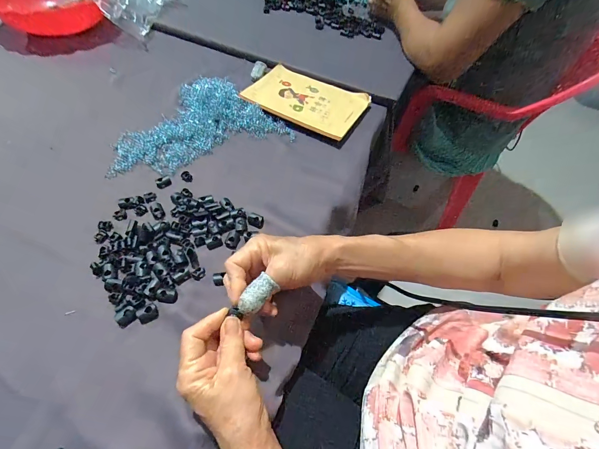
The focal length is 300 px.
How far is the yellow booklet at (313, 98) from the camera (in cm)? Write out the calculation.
Opposite edges: (239, 93), (370, 104)
True size ≈ 24.2 cm
Apparent size = √((370 - 239)² + (104 - 93)²) = 131 px
Distance from the camera = focal length · true size / apparent size = 300 · 24.2 / 131 = 55.4 cm
